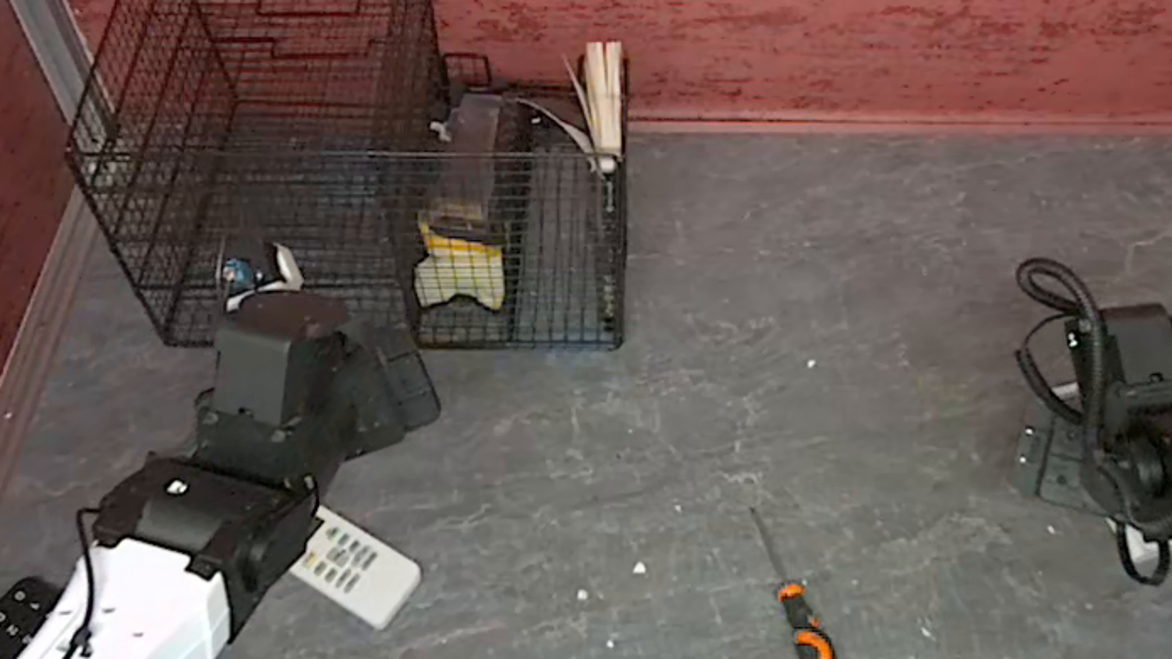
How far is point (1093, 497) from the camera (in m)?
0.803
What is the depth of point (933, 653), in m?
0.904
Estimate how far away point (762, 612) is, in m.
0.920
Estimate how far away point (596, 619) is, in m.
0.912
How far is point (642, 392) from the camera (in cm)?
104.3
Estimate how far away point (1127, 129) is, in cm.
127.3
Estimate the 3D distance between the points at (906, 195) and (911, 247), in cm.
6.6
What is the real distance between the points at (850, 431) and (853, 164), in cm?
31.0
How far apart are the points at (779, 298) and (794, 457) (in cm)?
16.3
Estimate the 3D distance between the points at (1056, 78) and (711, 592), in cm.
63.4
